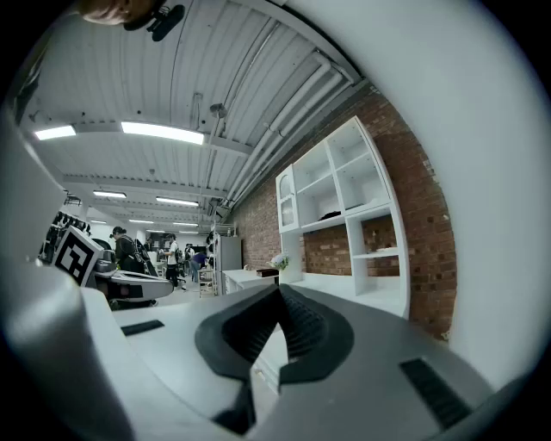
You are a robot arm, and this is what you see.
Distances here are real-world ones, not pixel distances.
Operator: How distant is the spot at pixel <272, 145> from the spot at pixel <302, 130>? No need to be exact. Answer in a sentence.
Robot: The distance from the spot at pixel <302, 130> to the spot at pixel <272, 145> is 45 centimeters.
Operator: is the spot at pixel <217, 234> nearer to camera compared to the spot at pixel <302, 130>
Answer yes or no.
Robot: No
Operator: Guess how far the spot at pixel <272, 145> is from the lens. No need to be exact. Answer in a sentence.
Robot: The distance from the camera to the spot at pixel <272, 145> is 163 centimeters.
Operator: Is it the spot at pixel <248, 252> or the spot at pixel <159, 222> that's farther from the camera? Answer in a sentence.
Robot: Of the two, the spot at pixel <248, 252> and the spot at pixel <159, 222>, the farther is the spot at pixel <159, 222>.
